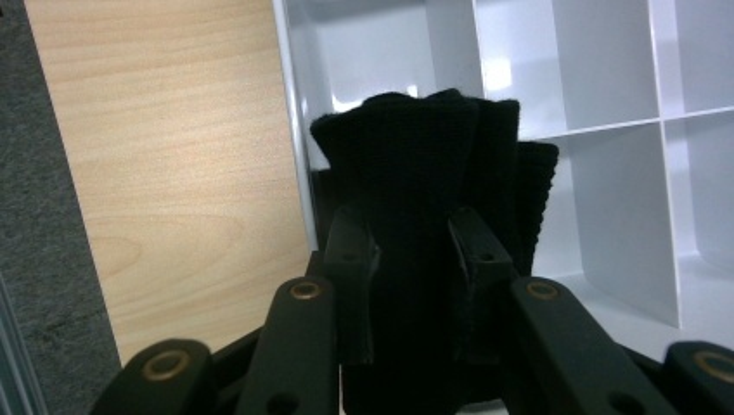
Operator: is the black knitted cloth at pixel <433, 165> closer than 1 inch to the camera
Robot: nope
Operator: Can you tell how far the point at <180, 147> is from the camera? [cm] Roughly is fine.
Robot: 17 centimetres
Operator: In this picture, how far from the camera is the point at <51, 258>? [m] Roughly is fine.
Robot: 0.78 metres
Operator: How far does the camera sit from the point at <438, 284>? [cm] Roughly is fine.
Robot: 9 centimetres
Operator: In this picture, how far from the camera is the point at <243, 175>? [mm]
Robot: 174 millimetres
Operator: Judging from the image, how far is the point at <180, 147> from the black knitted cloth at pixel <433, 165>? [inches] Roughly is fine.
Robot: 5 inches
